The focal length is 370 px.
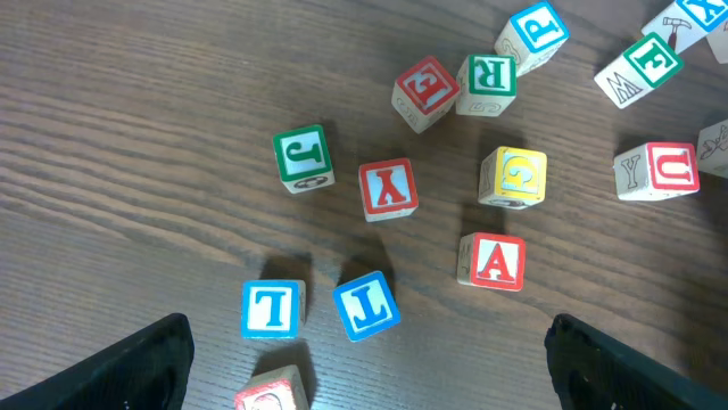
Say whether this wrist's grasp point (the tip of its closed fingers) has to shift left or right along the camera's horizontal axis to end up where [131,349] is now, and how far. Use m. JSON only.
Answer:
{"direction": "left", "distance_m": 0.047}

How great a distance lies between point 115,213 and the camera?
0.237m

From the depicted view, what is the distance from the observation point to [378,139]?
0.820 ft

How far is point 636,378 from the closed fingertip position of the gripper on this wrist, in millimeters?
58

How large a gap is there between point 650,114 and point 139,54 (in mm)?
362

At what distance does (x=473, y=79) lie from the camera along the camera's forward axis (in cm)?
22.6

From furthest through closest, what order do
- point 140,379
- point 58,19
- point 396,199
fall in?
point 58,19 > point 396,199 > point 140,379

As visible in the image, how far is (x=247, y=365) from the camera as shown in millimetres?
223

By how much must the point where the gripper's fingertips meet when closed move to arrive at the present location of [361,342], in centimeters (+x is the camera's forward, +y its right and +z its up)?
(13.2, -0.2, -5.0)

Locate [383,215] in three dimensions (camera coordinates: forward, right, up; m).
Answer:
(0.221, 0.010, -0.006)

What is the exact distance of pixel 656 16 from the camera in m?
0.255

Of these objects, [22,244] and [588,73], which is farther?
[588,73]

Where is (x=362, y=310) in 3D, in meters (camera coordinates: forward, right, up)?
(0.201, -0.002, -0.057)

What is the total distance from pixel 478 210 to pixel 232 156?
0.546 ft

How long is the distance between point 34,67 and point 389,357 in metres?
0.309

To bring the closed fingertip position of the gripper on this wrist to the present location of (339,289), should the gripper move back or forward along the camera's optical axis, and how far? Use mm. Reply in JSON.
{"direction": "forward", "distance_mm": 107}

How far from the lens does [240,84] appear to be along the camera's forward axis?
0.835 feet

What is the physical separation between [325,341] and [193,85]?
0.192 meters

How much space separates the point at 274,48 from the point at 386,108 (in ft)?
0.296

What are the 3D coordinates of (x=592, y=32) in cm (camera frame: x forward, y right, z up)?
(26.9, 16.5, 12.7)

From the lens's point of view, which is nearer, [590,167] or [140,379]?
[140,379]

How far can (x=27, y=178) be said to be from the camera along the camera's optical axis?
0.785 ft

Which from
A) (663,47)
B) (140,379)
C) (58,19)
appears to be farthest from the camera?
(58,19)

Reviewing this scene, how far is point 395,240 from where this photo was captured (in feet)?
0.782

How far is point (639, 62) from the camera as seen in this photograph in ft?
0.761

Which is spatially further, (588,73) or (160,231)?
(588,73)

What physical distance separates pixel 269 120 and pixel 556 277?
0.216 meters
